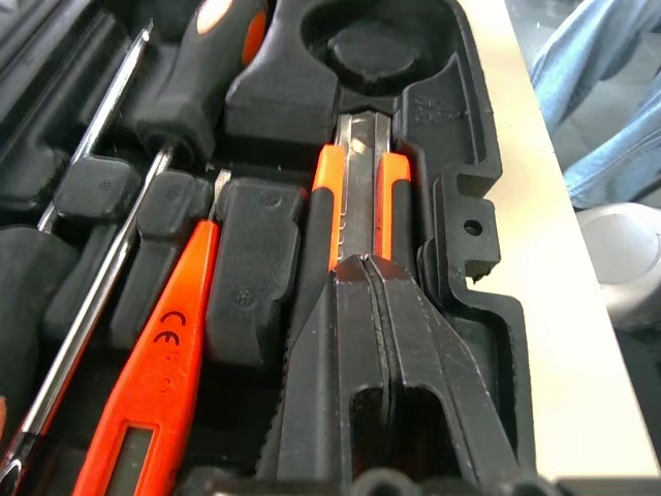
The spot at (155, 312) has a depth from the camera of 9.4 cm.
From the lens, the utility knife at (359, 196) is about 12.2 cm away.
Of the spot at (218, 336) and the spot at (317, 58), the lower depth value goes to the spot at (218, 336).
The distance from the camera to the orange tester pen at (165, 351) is 8.9 cm.
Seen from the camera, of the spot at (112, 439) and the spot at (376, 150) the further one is the spot at (376, 150).
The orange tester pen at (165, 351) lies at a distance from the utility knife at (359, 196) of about 6.7 cm.
